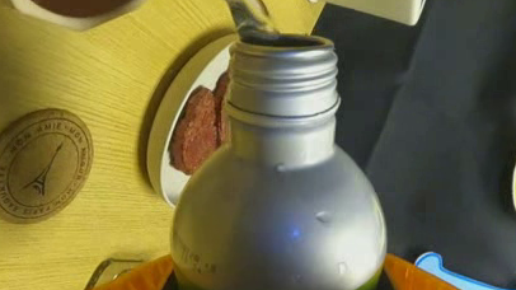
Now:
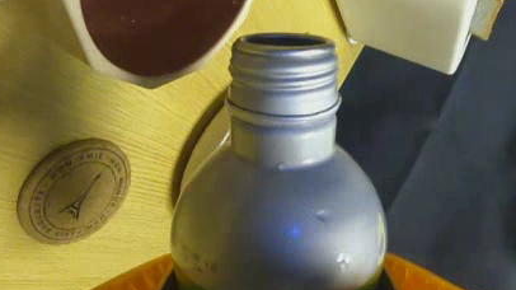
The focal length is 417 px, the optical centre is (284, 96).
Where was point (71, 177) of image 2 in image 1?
[32, 150]
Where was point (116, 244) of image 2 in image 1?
[87, 220]
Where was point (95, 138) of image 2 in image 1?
[53, 108]
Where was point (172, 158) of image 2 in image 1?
[134, 125]
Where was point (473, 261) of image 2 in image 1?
[457, 217]
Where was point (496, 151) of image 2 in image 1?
[467, 104]
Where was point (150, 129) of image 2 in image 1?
[110, 96]
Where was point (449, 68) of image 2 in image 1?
[410, 18]
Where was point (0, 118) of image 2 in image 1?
out of view
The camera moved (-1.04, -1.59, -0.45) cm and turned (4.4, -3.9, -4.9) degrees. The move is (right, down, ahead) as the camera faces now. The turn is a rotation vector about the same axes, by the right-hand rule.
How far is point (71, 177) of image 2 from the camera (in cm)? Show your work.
Match in image 1: (32, 150)
Lens distortion: too large to triangulate
Depth by eye ≈ 24.2 cm
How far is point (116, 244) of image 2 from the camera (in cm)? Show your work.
Match in image 1: (87, 220)
Lens distortion: too large to triangulate
Depth by eye ≈ 30.8 cm
